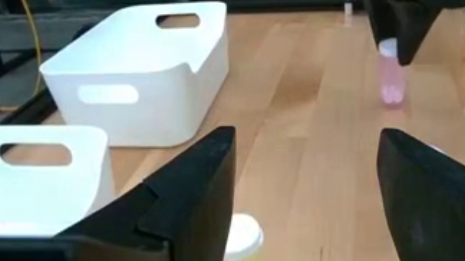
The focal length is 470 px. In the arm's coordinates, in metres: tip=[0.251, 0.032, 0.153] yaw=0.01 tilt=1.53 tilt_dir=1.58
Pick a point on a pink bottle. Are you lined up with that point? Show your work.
Pink bottle: at (392, 78)
Spot straight below the gripper: below the image
Offset right in the image ≈ 0.100 m
Offset up in the image ≈ 0.322 m
Image right, in the arm's axes = (cos(yaw), sin(yaw)) = (cos(0.01), sin(0.01)) = (1.000, 0.010)
Image up, in the arm's axes = (-sin(yaw), cos(yaw)) = (-0.010, 1.000)
Move = offset right × image right + offset up × image up = 0.100 × (1.000, 0.010) + 0.322 × (-0.010, 1.000) = (0.097, 0.323) m
Goal = tip + move = (0.251, 0.032) + (0.097, 0.323) = (0.348, 0.355) m
Length of the move = √(0.097² + 0.323²) = 0.337 m
Lined up (within 0.02 m)? 0.337 ≥ 0.02, so no
